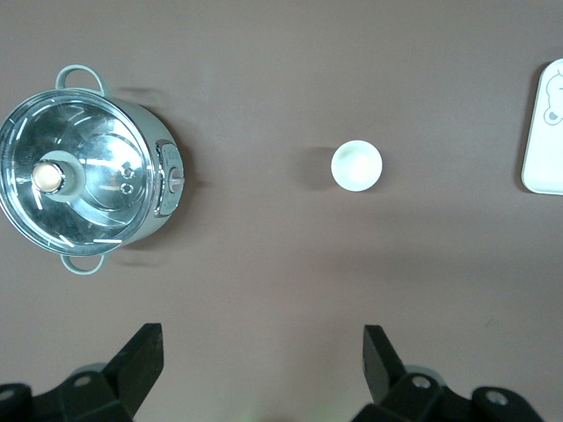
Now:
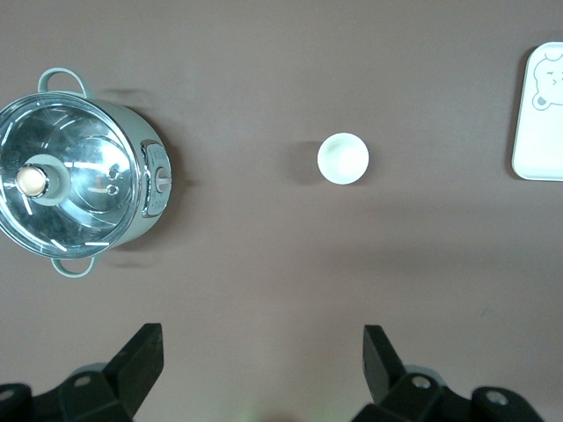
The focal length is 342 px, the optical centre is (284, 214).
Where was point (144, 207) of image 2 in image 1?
[157, 207]
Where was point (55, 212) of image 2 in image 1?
[66, 208]
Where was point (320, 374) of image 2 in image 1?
[323, 379]
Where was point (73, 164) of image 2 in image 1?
[86, 161]
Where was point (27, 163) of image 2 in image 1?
[43, 159]
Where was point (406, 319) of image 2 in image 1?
[411, 327]
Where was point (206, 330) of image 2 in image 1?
[210, 331]
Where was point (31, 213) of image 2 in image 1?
[41, 208]
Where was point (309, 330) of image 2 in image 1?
[314, 334]
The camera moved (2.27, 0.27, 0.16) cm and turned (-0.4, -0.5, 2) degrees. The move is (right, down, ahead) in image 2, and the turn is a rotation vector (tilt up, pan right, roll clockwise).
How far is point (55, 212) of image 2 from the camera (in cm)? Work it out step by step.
Same point in image 1: (66, 208)
Lens distortion: small
Without the rotation = (66, 208) rotated by (0.4, 0.5, -2) degrees = (70, 213)
Shift in x = 70 - 55 = 15 px
Pixels from centre = 70 - 284 = -214 px
Depth = (focal length * move right - pixels from centre * move ahead) / shift = (342 * 2.27 - (-214) * 0.16) / 15 = (776.34 - (-34.24)) / 15 = 810.58 / 15 = 54.0 cm
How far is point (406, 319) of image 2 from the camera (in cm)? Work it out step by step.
Same point in image 1: (411, 327)
Lens distortion: small
Without the rotation = (411, 327) rotated by (0.4, 0.5, -2) degrees = (418, 320)
Shift in x = 418 - 406 = 12 px
Pixels from centre = 418 - 284 = 134 px
Depth = (focal length * move right - pixels from centre * move ahead) / shift = (342 * 2.27 - 134 * 0.16) / 12 = (776.34 - 21.44) / 12 = 754.9 / 12 = 62.9 cm
